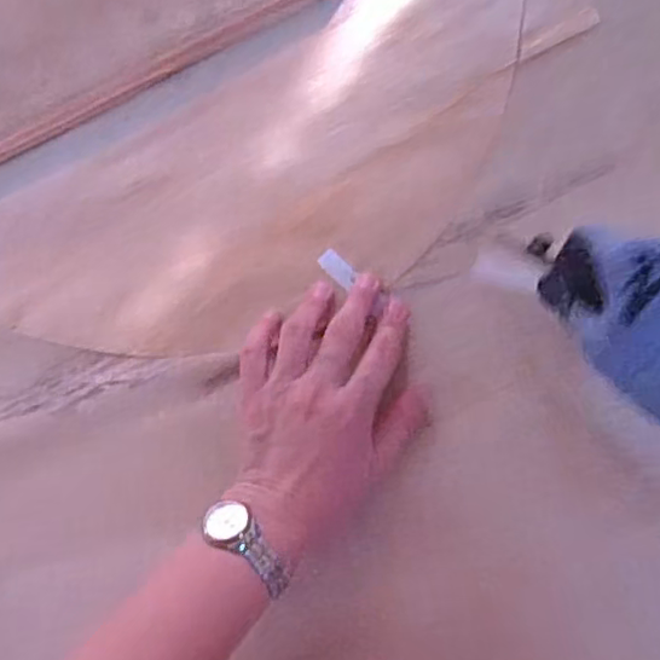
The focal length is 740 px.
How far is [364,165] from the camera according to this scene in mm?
483

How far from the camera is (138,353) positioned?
1.578ft

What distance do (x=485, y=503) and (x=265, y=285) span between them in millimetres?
195

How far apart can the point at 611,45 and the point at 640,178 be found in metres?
0.086

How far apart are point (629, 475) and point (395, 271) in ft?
0.618

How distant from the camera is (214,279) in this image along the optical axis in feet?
1.590

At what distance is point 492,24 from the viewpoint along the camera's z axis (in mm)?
479

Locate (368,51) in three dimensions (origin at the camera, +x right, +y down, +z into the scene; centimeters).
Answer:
(2.4, -18.2, 48.3)

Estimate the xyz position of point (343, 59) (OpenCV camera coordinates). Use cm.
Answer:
(0.8, -17.7, 48.4)

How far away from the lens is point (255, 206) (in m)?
0.487

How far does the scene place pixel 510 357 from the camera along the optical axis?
0.464 m

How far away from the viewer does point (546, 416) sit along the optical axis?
18.31 inches

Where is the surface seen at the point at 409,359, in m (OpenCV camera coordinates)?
(0.049, 0.019, 0.470)

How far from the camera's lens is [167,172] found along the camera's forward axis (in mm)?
488

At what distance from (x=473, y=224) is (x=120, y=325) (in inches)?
9.36

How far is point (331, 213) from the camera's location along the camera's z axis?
1.589ft

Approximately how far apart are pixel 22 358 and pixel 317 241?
8.46 inches

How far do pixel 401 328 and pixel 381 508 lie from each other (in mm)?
112
